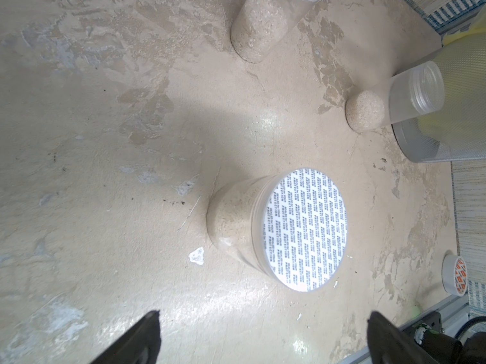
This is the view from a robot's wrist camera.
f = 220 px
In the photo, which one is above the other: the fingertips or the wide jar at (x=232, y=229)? the wide jar at (x=232, y=229)
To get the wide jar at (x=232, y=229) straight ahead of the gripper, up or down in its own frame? down
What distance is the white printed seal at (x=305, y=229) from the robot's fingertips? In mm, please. 65
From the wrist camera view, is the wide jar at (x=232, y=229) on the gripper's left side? yep
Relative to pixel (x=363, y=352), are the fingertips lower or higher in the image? higher
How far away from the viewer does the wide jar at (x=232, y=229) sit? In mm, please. 176
